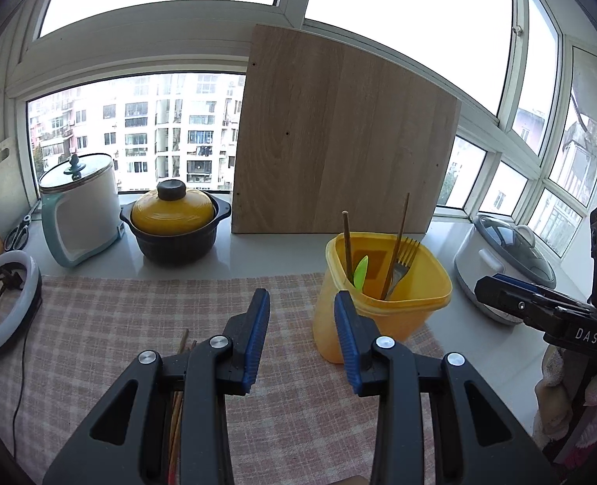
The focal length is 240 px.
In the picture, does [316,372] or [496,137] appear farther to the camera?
[496,137]

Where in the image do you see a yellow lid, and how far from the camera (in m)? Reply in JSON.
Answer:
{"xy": [174, 223], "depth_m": 0.325}

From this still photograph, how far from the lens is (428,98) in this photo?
437mm

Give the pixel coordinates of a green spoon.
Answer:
[360,270]

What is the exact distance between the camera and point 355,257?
0.301 m

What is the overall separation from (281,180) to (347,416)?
40.3 cm

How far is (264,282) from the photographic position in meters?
0.380

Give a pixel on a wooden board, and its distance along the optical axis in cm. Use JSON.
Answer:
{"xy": [339, 145], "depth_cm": 44.4}

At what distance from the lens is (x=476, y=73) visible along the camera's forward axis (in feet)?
1.651

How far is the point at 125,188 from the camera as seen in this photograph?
0.469 metres

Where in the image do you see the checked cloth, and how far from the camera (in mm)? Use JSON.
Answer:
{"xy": [143, 301], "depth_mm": 291}

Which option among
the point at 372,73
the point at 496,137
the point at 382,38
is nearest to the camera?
the point at 372,73

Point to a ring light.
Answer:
(10, 301)

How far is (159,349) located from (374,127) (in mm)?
538

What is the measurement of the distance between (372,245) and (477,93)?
80.0 centimetres

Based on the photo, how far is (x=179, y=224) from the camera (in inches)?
12.93

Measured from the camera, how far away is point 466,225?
80.8 centimetres

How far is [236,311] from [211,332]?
0.050 metres

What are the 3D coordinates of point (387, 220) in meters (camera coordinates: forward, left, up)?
(0.580, -0.225, 0.056)

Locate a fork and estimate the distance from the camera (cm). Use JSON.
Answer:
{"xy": [405, 258], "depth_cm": 30.2}

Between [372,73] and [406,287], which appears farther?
[372,73]

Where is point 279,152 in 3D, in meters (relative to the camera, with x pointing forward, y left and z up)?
(0.419, 0.035, 0.164)

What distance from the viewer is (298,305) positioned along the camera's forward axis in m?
0.356
